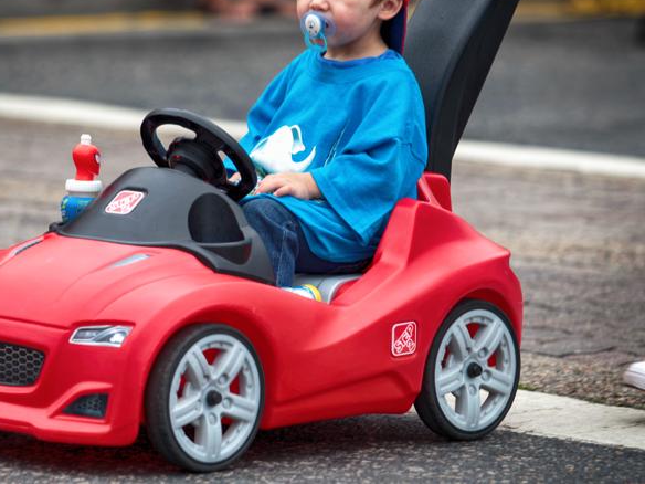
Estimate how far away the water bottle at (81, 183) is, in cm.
760.5
